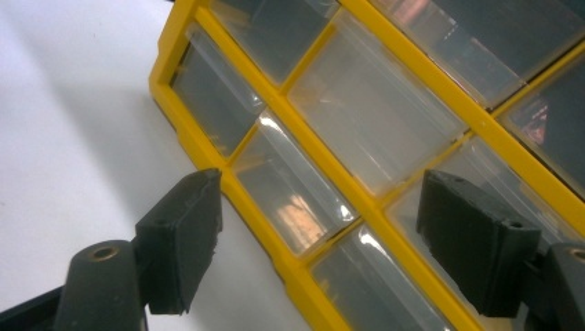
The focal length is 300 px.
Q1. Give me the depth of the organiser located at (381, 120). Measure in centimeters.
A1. about 21.7 centimeters

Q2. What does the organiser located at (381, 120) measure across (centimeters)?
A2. about 8.0 centimeters

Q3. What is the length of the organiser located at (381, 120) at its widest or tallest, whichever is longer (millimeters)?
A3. about 112 millimeters

